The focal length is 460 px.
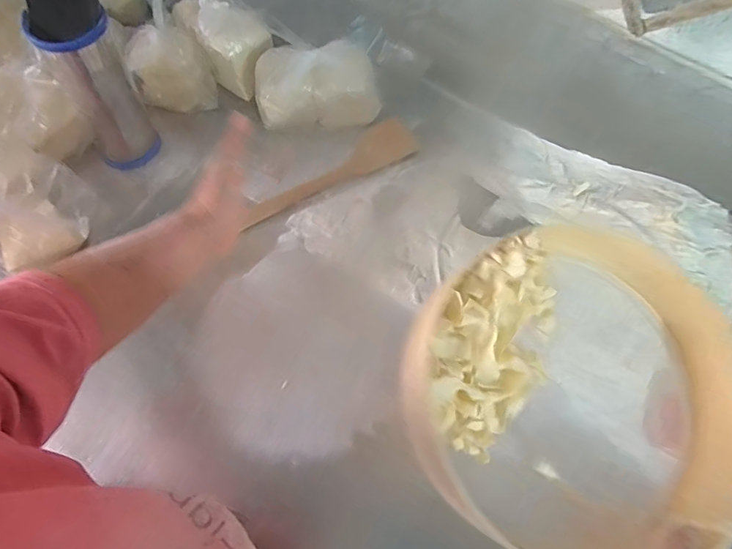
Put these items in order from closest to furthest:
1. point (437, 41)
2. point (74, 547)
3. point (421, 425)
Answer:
1. point (74, 547)
2. point (421, 425)
3. point (437, 41)

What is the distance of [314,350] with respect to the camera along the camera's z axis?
59.6 centimetres

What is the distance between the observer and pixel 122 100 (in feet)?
1.96

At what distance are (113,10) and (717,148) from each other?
974 mm

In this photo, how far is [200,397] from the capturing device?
1.798 feet

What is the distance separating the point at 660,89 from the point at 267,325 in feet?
1.96

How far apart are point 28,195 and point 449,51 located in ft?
2.15

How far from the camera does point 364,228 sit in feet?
2.23

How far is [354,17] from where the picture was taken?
0.78 meters

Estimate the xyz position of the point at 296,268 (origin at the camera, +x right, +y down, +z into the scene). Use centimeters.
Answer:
(-9.9, -0.9, 64.5)

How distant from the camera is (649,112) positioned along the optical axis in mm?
672

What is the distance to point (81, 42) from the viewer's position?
51.1 cm

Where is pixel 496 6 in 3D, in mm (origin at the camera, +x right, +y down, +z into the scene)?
(180, -375, 668)

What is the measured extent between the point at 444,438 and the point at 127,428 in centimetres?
36.5

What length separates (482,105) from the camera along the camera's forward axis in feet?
2.58

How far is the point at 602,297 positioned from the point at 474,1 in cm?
45.4

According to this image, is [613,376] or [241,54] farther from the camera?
[241,54]

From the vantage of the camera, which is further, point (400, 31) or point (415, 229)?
point (400, 31)

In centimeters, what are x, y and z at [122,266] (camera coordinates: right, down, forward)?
(-20.0, -0.6, 35.9)

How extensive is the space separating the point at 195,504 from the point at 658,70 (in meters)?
0.71

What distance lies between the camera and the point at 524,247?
1.421 ft

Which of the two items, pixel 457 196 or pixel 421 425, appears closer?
pixel 421 425

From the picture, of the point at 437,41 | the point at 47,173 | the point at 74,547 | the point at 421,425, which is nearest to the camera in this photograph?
the point at 74,547
